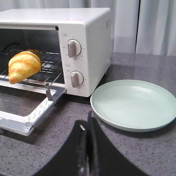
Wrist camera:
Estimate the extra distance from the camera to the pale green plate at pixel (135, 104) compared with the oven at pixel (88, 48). 6.6 cm behind.
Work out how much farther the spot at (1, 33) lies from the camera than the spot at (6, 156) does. By about 22.7 cm.
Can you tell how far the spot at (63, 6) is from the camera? Close to 77.5 cm.
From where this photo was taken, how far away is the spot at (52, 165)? Close to 6.8 cm.
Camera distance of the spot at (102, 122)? 40.6 cm or so.
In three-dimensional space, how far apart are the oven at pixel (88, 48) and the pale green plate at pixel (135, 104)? My estimate is 18.4 cm.
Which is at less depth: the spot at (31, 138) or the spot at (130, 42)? Should be the spot at (31, 138).
